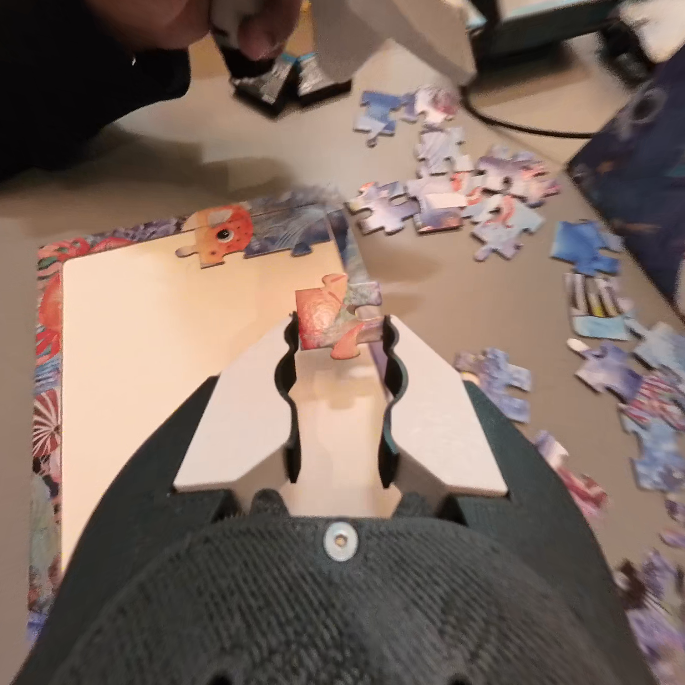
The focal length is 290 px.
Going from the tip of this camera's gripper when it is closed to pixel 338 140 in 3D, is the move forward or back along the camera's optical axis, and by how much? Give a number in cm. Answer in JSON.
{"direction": "forward", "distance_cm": 8.5}

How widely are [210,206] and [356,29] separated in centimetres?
14.2

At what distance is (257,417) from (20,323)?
217 millimetres

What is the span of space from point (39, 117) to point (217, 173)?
0.102 meters

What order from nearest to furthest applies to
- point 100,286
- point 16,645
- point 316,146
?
point 16,645
point 100,286
point 316,146

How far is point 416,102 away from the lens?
250 mm

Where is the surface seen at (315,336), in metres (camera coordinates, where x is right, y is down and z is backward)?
(-0.014, -0.003, -0.151)

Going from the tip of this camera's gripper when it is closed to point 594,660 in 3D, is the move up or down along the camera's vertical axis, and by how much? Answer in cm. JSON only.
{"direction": "down", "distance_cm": 5.7}

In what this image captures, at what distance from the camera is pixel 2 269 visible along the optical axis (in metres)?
0.198

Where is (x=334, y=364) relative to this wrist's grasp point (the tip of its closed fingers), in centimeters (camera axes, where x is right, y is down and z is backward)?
(-0.5, 2.8, -2.8)

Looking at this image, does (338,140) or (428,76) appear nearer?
(338,140)

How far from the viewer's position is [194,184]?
0.222 metres

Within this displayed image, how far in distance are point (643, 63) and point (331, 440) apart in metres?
0.422

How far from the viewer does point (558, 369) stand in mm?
182

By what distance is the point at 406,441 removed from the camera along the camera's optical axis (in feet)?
0.237

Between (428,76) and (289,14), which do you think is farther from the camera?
(428,76)

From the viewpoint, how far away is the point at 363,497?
15.8cm

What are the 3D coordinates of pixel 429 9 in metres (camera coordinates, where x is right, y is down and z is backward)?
(0.034, -0.130, -0.113)

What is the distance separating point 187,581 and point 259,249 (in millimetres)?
192

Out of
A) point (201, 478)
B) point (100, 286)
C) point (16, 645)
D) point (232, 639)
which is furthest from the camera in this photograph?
point (100, 286)

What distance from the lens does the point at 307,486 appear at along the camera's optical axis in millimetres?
159

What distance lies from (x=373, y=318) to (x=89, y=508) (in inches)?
7.21

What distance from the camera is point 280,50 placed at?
0.171m

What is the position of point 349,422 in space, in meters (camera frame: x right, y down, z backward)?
(0.004, 0.048, -0.170)

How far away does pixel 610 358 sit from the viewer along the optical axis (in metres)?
0.183

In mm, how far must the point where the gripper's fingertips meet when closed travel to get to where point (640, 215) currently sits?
221

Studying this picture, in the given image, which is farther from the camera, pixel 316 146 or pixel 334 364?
pixel 316 146
